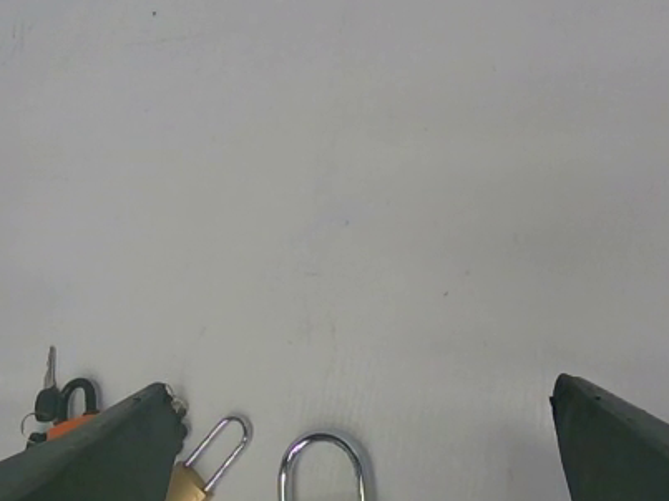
Calculate the distance from the spot at (444, 70) to the spot at (135, 105). (in cm) No need to be exact. around 24 cm
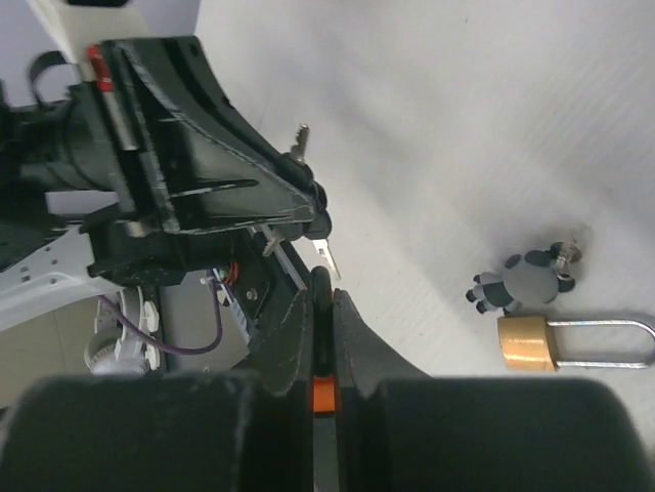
Calculate the distance from the spot at (18, 357) to the spot at (292, 104). (in cm) No need to be exact. around 256 cm
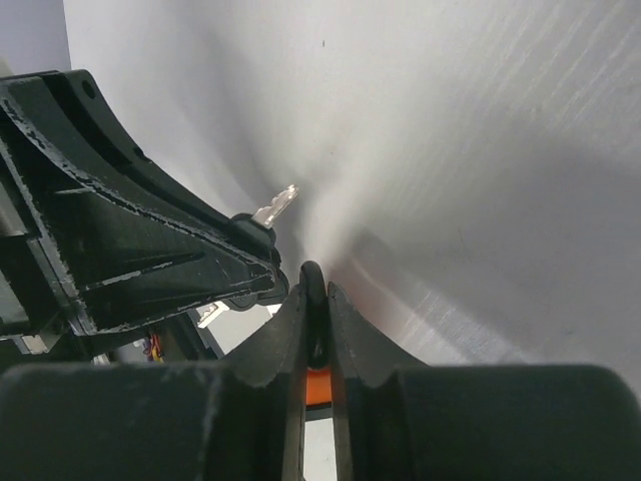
Calculate the distance from the spot at (256, 255) to the spot at (548, 62). (in cm) No need to be exact. around 12 cm
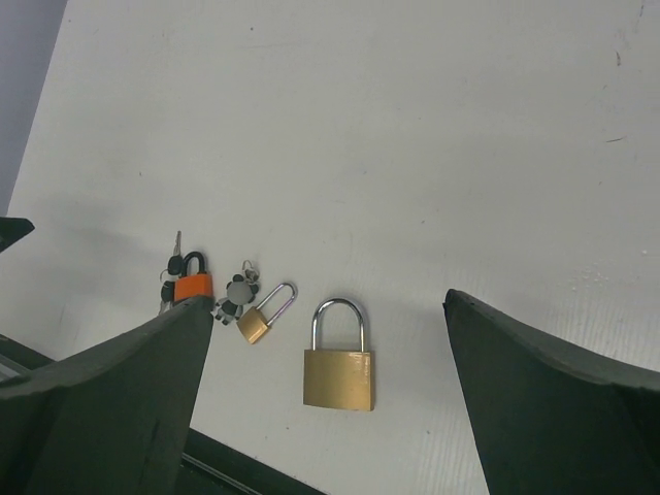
Calculate the distance from the spot at (303, 269) to the spot at (420, 327). (in cm) No need to be exact. around 13 cm
